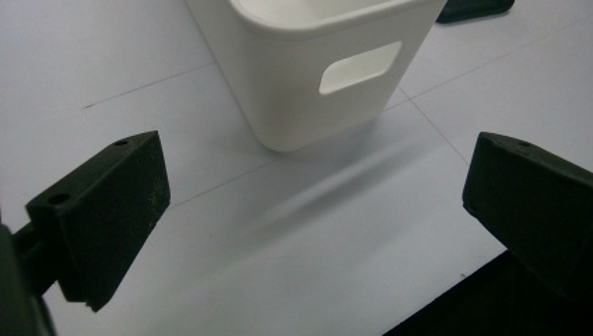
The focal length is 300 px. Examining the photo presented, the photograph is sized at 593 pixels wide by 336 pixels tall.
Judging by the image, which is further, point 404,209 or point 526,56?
point 526,56

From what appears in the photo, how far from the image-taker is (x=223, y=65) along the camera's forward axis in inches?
7.99

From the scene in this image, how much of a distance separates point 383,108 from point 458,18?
120 millimetres

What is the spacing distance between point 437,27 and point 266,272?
23.6cm

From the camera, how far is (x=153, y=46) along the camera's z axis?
225 mm

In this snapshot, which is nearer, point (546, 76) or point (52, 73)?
point (52, 73)

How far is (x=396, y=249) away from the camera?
0.164 m

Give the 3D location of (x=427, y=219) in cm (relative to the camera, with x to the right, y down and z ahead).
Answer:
(7.5, 2.9, 17.3)

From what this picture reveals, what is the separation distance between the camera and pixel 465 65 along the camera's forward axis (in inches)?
9.10

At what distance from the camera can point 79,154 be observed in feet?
0.594

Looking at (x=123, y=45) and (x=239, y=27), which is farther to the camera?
(x=123, y=45)

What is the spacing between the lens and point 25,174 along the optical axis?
0.174 m

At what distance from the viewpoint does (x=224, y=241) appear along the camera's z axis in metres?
0.162

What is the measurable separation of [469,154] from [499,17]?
15.2 cm

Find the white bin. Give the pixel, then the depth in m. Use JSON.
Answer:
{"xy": [316, 63], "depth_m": 0.117}

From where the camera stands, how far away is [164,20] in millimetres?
239

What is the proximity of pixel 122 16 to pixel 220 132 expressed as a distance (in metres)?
0.141

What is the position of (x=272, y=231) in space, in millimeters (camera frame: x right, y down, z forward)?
(-13, 34, 166)
